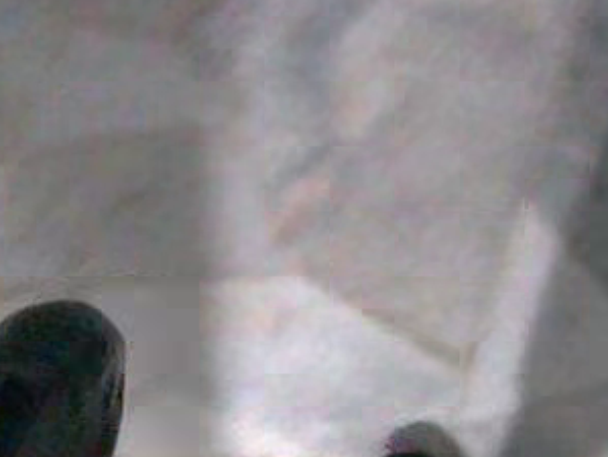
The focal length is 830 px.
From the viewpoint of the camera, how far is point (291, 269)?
65.7cm

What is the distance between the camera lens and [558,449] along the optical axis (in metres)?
0.62

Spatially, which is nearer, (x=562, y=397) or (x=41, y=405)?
(x=41, y=405)

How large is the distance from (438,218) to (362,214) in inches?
2.33

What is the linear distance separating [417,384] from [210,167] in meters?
0.24

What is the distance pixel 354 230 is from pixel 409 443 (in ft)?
0.57

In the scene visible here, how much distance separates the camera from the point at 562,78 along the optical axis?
64.7 centimetres

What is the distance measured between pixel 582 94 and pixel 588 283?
0.484ft

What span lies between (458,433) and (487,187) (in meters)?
0.19

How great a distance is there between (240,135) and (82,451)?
1.959ft

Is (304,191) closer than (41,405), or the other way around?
(41,405)

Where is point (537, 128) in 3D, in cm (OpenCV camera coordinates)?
(18.3, -7.7, 64.6)

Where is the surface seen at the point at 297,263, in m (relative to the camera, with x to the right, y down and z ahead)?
(-0.005, 0.029, 0.657)

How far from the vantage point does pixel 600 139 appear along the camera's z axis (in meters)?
0.64

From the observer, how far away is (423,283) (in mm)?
643

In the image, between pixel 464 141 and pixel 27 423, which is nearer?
pixel 27 423

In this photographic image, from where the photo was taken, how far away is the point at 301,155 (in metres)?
0.67

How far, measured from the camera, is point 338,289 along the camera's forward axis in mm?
651

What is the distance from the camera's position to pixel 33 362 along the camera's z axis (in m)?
0.08

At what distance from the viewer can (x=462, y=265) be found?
2.105 feet

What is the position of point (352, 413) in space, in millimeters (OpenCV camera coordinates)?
(38, 146, 637)
